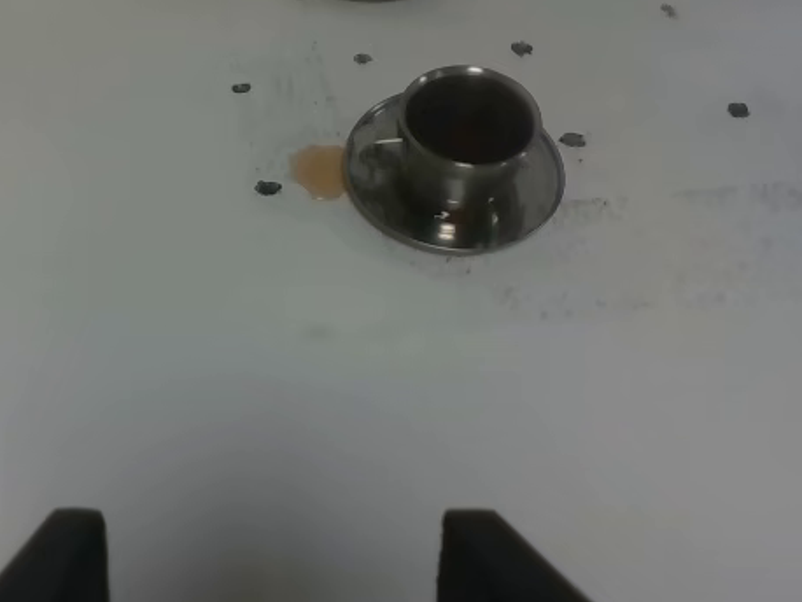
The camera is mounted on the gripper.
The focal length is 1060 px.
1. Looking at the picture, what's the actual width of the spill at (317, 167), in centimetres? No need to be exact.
2 cm
